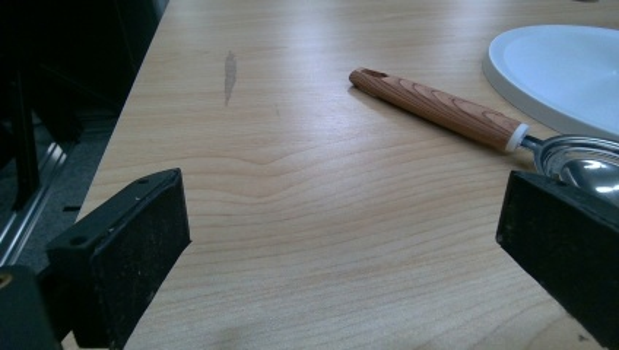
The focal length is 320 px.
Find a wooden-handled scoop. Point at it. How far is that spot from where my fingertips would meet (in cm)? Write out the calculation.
Where the fingertips would meet: at (336, 196), depth ≈ 11.4 cm
Wooden-handled scoop: at (451, 110), depth ≈ 19.2 cm
Forward = object depth − fingertip depth = 19.2 − 11.4 = 7.8 cm
Right of the fingertips ≈ 7.7 cm
Down from the fingertips ≈ -4.7 cm
Total distance = √(forward² + right² + down²) = √(7.8² + 7.7² + (-4.7)²) = 11.9 cm
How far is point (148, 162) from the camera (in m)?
0.179
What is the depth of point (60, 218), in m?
0.940
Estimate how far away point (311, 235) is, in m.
0.145
